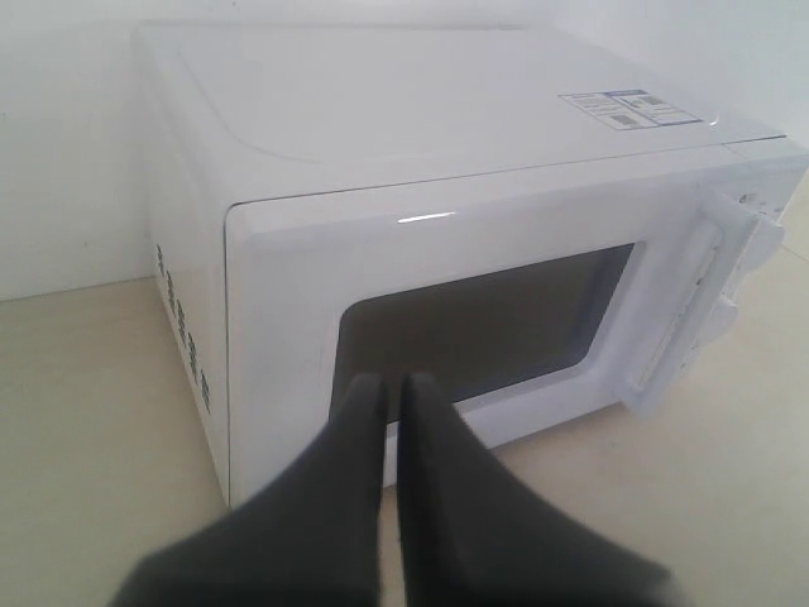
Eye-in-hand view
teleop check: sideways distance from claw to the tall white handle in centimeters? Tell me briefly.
20.4 cm to the right, approximately.
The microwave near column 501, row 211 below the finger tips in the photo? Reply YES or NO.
NO.
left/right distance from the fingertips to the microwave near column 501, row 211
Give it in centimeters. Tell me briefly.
Best guess: 5.0 cm to the right.
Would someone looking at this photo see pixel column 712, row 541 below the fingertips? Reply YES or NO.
YES.
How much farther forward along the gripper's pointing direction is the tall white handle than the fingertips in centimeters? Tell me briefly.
Approx. 27.2 cm.
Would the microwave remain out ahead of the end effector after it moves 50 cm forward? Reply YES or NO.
NO.
